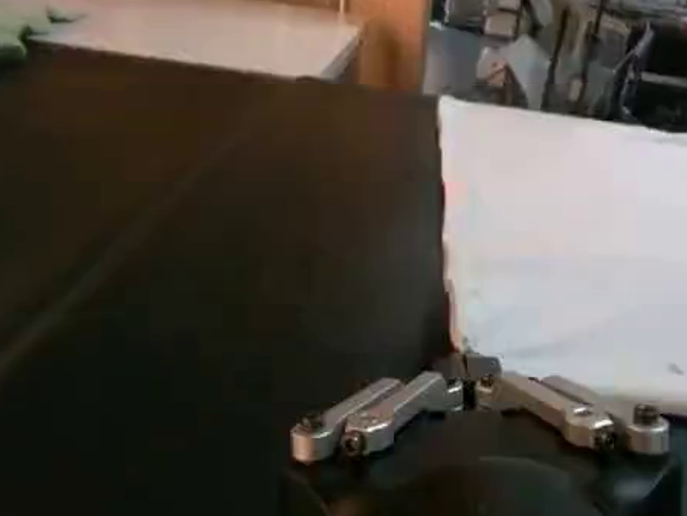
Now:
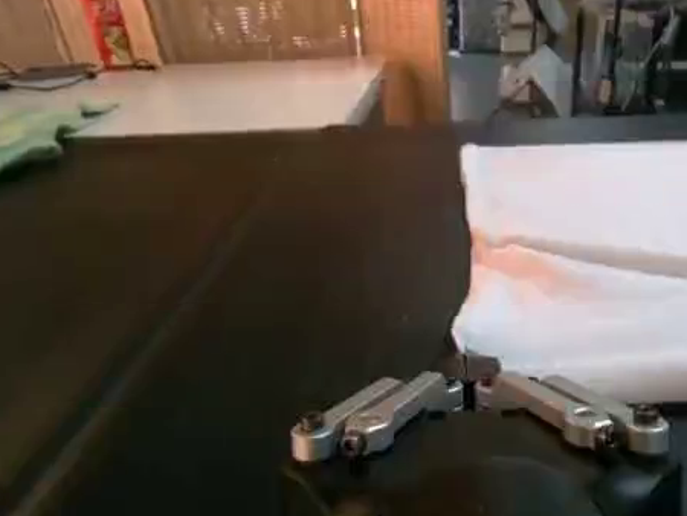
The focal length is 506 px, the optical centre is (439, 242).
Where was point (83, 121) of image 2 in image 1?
[49, 26]
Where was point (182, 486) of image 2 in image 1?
[142, 359]
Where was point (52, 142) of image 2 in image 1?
[17, 43]
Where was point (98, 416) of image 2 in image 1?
[66, 296]
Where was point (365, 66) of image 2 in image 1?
[346, 22]
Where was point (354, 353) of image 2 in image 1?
[302, 277]
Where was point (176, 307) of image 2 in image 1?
[142, 217]
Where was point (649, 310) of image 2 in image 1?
[555, 278]
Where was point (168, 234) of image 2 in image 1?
[137, 151]
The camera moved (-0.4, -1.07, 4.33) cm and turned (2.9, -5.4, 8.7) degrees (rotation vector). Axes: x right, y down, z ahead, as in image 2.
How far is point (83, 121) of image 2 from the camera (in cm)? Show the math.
In image 1: (49, 26)
Lens distortion: small
Without the rotation = (49, 26) rotated by (-2.9, 5.4, -8.7) degrees = (102, 121)
Shift in x = 102 - 83 = 19 px
Pixels from centre = 102 - 439 = -337 px
Depth = (focal length * move right - pixels from centre * move ahead) / shift = (506 * (-0.4) - (-337) * 4.33) / 19 = (-202.4 - (-1459.21)) / 19 = 1256.81 / 19 = 66.1 cm
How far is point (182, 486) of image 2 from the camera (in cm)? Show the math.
In image 1: (142, 359)
Lens distortion: small
Without the rotation = (142, 359) rotated by (-2.9, 5.4, -8.7) degrees = (221, 419)
Shift in y = 419 - 486 = -67 px
Pixels from centre = 419 - 242 = 177 px
Depth = (focal length * move down - pixels from centre * move ahead) / shift = (506 * (-1.07) - 177 * 4.33) / (-67) = (-541.42 - 766.41) / (-67) = -1307.83 / (-67) = 19.5 cm
